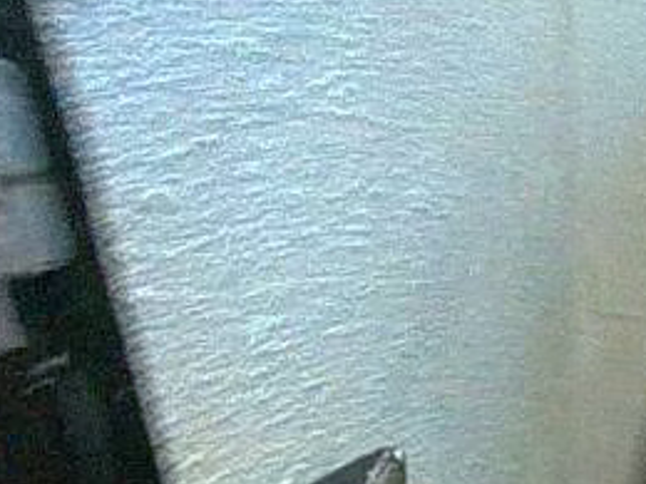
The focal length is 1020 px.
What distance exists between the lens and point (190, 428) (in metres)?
0.256

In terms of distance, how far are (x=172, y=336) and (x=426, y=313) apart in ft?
0.629

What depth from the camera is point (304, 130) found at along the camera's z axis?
0.995 feet

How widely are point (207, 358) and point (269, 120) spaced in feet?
0.220

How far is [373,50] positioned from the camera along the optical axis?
0.350 m

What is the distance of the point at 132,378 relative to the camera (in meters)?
0.218

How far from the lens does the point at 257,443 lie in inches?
11.32

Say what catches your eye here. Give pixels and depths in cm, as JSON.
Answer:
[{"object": "white wall panel", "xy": [361, 132], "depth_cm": 34.5}]

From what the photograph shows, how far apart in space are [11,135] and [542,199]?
1.677 ft

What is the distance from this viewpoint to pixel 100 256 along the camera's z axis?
0.688 ft

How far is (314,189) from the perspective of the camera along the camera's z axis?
313 millimetres

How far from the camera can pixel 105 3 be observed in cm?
21.6

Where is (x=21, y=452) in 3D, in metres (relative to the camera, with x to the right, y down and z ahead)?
(-0.063, 0.045, 0.222)

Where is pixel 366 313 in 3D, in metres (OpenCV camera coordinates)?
(0.015, 0.026, 0.360)
